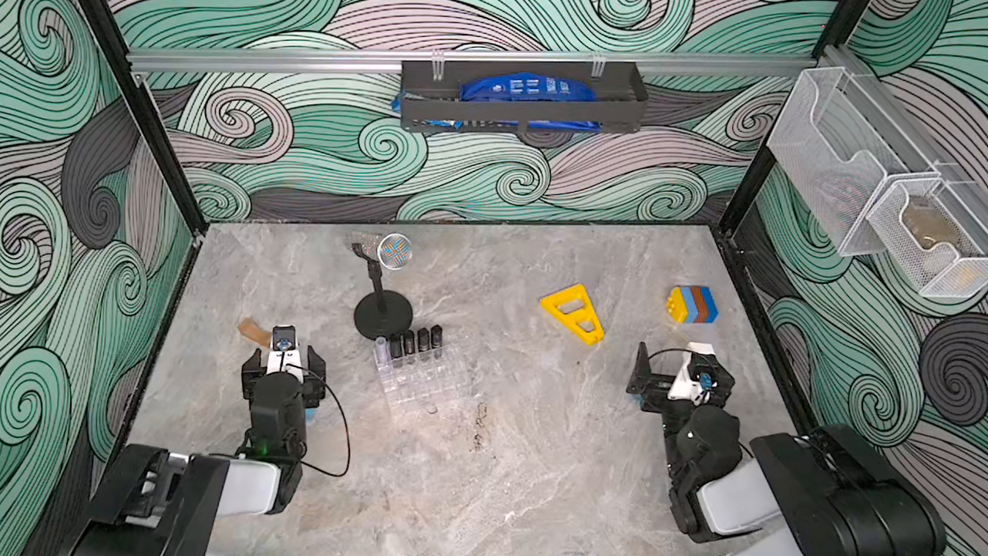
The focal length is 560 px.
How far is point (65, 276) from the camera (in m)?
0.839
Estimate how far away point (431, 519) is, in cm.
83.6
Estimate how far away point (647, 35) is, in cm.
96.0
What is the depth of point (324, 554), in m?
0.808
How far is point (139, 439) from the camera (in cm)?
92.9
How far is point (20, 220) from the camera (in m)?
0.748
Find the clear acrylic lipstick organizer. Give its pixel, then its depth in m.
(410, 382), 0.956 m
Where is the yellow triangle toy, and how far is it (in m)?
(575, 318), 1.057 m
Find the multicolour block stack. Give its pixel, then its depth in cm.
(684, 304), 107.1 cm
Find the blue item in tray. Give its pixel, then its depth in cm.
(523, 85), 94.5 cm
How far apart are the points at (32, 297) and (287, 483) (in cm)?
44.4
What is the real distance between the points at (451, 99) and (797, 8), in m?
0.587
